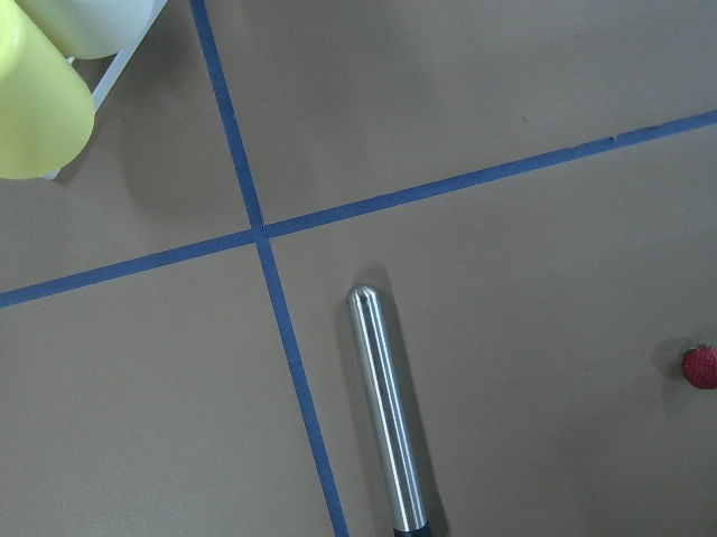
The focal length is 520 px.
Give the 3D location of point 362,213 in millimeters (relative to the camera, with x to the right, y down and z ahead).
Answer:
(2, -42, 370)

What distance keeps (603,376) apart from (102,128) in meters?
0.399

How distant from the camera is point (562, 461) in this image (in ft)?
1.267

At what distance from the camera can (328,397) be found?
375mm

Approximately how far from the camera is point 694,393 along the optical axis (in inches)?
15.33

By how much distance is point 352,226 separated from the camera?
0.370 meters

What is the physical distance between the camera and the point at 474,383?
14.97 inches

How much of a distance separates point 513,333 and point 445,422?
82 mm

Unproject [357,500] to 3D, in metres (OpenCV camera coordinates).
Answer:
(-0.001, 0.167, 0.379)

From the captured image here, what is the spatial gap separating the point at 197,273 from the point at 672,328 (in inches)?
13.75

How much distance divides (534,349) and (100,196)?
327mm

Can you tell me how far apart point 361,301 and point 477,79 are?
17.8 cm

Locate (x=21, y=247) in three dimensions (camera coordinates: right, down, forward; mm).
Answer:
(-232, -16, 358)

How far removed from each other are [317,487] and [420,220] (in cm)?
20.6

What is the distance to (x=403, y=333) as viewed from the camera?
37.6 cm

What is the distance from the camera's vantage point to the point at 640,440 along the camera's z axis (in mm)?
389

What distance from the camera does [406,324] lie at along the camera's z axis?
1.232ft

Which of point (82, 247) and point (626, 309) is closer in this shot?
point (82, 247)

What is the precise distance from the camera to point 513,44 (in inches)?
14.59
